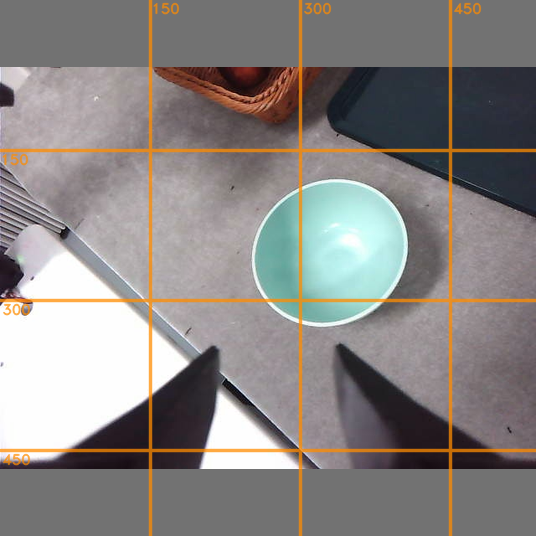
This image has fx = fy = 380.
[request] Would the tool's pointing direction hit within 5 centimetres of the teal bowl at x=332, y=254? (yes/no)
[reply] No.
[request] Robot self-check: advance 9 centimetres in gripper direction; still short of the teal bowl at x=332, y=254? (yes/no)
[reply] Yes.
